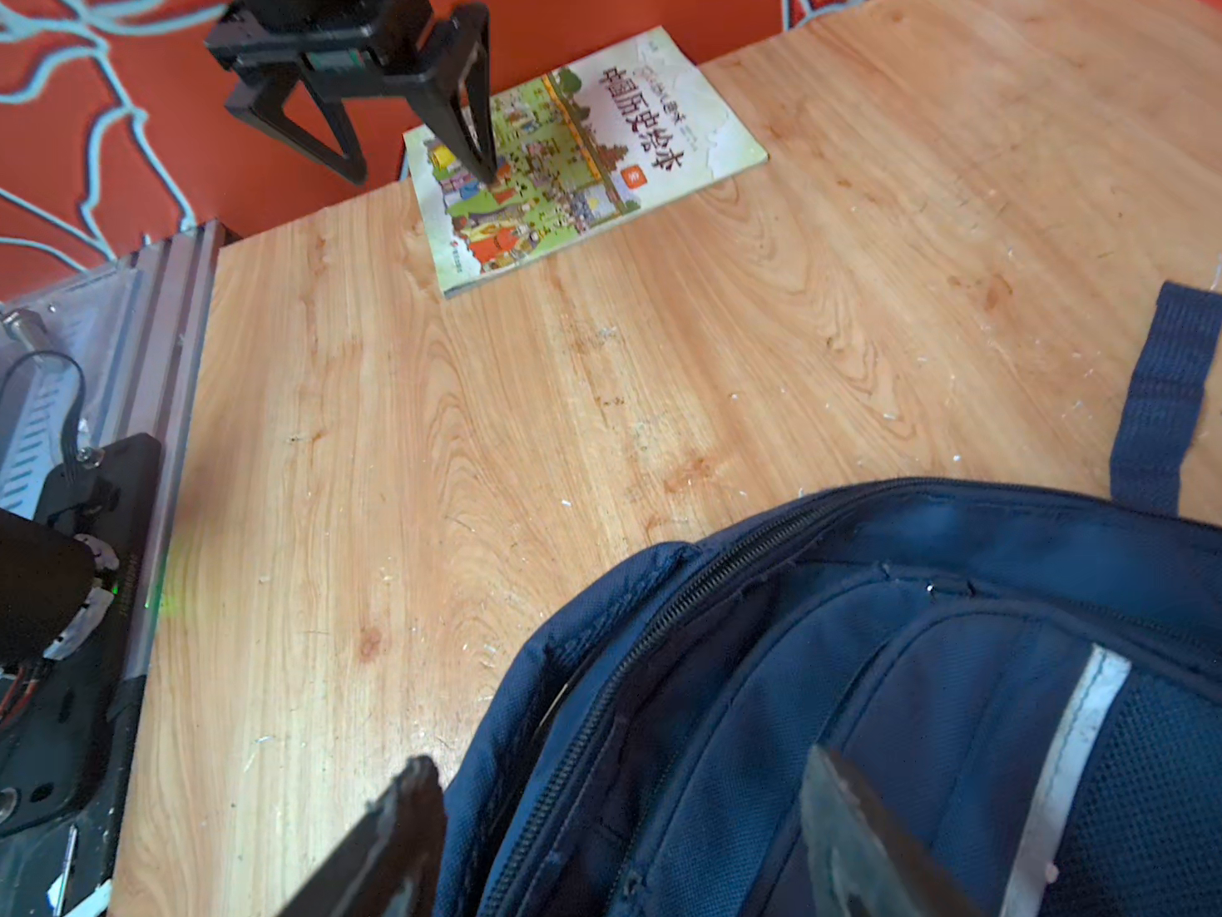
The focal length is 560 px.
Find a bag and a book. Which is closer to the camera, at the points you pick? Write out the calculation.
Bag: pixel (1123, 697), depth: about 15.7 cm
Book: pixel (619, 132), depth: about 41.4 cm
Compare the depths: 15.7 < 41.4
Closer: bag
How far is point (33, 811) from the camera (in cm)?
24.8
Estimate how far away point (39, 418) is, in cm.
38.9
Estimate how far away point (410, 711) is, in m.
0.24
